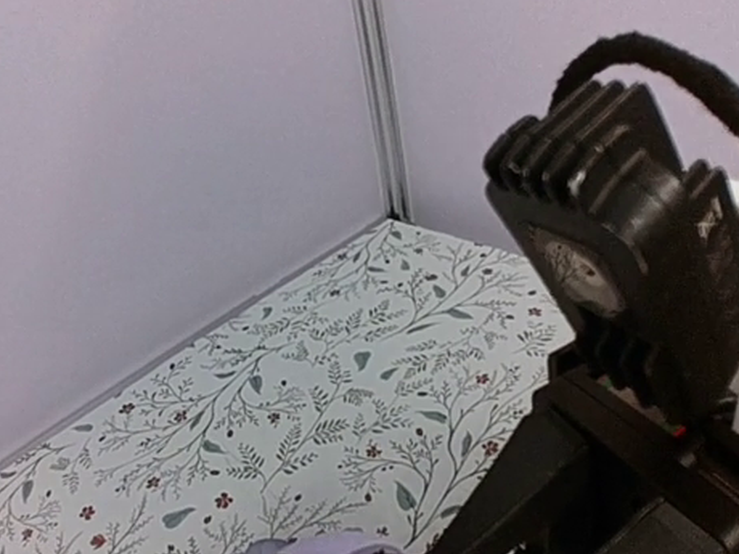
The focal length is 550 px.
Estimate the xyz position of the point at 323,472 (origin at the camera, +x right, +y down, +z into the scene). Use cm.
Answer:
(-4.0, 17.4, 46.5)

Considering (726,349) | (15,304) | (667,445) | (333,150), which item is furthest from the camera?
(333,150)

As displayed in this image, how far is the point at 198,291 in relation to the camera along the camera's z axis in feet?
2.233

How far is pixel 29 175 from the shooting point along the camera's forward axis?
483 mm

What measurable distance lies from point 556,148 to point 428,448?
0.437 m

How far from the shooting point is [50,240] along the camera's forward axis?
1.700ft

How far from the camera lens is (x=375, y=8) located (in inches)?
29.52

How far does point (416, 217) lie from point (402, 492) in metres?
0.562

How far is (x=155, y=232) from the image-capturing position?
0.614 meters

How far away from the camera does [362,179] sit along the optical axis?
853mm

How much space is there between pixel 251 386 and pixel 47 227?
0.282 m

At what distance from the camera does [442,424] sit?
49.5cm

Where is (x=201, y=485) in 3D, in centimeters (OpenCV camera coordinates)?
(-15.4, 19.3, 46.4)

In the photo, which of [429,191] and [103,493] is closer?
[103,493]

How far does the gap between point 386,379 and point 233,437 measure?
0.545 ft

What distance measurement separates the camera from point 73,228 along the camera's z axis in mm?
535

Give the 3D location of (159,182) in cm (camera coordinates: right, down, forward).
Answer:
(-24.3, -11.2, 60.1)

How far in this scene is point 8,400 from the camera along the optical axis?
514 mm

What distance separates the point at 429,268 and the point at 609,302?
0.653m

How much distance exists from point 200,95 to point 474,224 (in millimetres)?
448

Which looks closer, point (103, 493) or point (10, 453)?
point (103, 493)

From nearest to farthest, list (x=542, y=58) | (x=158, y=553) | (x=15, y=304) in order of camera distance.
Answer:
(x=158, y=553) < (x=15, y=304) < (x=542, y=58)

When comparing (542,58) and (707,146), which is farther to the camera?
(542,58)
